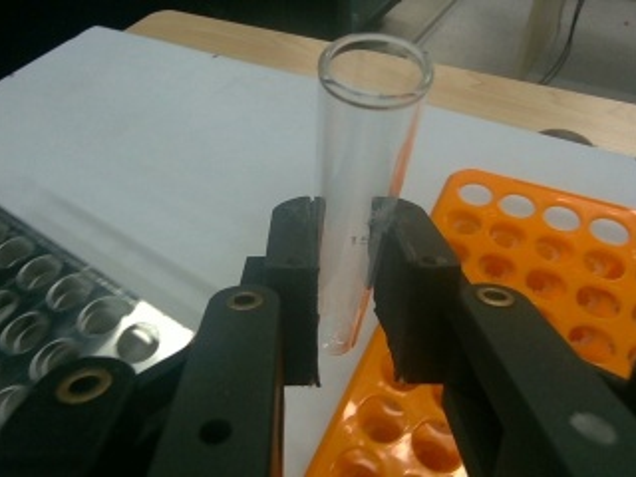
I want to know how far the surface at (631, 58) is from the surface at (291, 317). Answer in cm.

about 196.6 cm

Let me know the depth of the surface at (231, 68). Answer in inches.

about 17.5 in

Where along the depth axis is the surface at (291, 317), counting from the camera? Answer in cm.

about 7.9 cm

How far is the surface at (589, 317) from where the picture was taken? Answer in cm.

about 19.1 cm

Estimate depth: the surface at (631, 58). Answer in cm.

about 154.8 cm

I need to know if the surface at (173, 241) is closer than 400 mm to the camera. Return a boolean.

true

